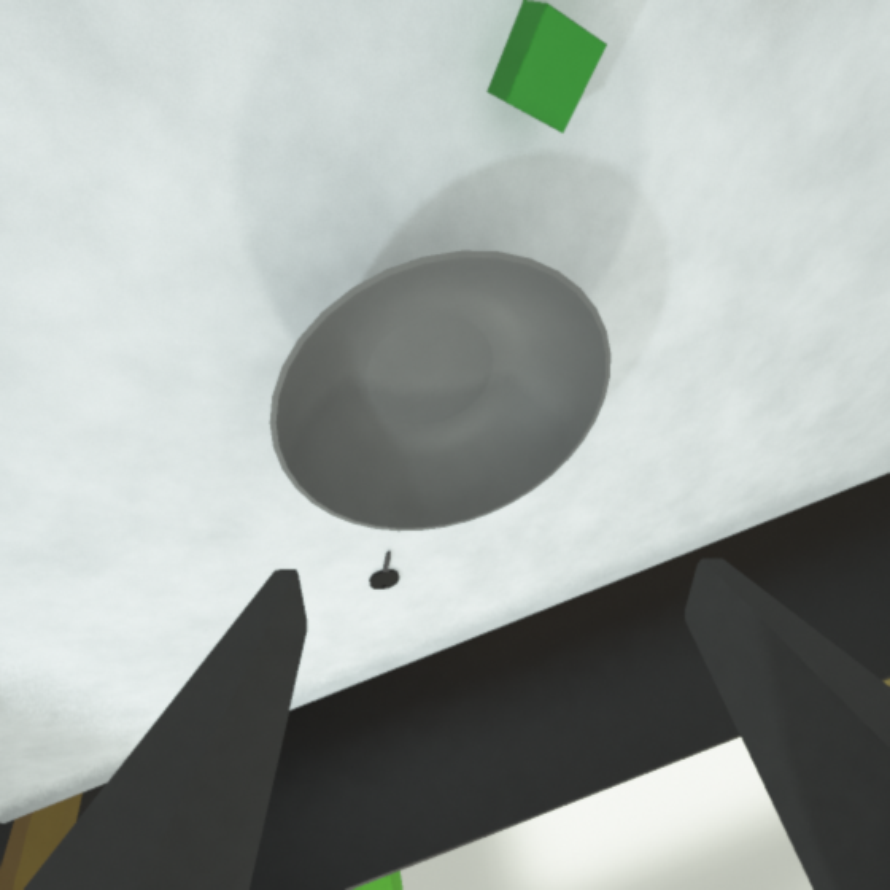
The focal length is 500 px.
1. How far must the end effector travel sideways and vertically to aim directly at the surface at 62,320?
0.190 meters to the left and 0.031 meters up
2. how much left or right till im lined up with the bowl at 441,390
0.010 meters to the left
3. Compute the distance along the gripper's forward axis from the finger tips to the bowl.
0.212 meters
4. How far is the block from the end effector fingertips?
0.202 meters
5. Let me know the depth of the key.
0.446 meters
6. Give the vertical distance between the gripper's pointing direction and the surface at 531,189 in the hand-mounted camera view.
0.086 meters up
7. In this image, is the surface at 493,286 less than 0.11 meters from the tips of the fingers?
No
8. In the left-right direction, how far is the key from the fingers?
0.060 meters to the left
